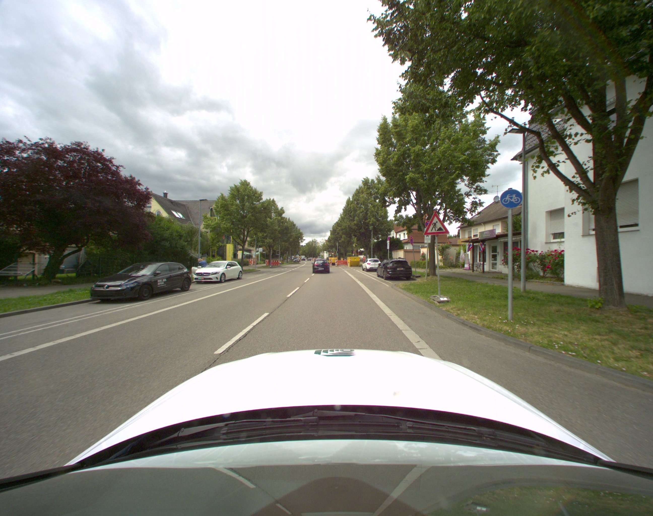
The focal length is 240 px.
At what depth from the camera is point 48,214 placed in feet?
41.6

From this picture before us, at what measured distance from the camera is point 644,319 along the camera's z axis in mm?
5025

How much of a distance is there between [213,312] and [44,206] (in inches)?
522

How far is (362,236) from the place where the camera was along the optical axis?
142ft

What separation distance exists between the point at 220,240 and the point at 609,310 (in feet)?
89.7

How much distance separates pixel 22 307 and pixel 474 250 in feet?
88.2

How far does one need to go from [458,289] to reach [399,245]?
33.5 m

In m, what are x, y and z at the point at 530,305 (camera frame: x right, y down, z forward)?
(5.53, 1.35, 6.77)

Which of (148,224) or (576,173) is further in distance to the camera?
(148,224)

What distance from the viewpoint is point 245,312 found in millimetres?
7076

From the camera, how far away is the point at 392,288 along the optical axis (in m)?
12.0

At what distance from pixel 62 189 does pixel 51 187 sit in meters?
0.38

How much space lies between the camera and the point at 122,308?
7.89 meters

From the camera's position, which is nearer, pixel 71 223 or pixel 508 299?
pixel 508 299

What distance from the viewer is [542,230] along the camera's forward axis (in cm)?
1375

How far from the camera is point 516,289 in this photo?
983 cm

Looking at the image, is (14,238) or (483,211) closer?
(14,238)

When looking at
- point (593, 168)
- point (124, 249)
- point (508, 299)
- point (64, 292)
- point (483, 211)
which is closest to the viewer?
point (593, 168)

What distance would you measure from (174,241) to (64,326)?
16.2 meters

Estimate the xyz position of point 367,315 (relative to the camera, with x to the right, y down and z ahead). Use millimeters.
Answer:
(979, 1564, 6627)

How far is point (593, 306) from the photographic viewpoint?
5.90 metres

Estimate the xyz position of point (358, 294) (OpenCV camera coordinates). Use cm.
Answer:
(115, 157, 1033)

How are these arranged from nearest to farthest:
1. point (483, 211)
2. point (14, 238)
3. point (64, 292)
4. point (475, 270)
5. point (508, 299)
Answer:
point (508, 299) → point (64, 292) → point (14, 238) → point (475, 270) → point (483, 211)
